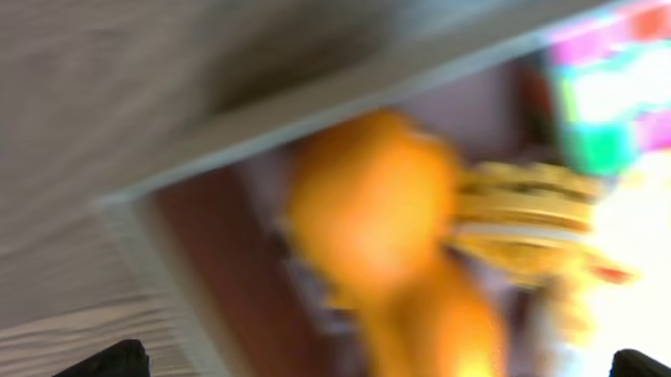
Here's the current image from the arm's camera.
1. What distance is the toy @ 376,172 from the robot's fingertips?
Looks like 0.075 m.
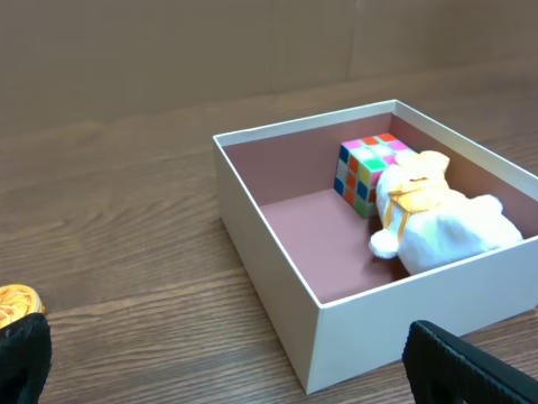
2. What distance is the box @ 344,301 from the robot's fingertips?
Looks like 0.099 m.
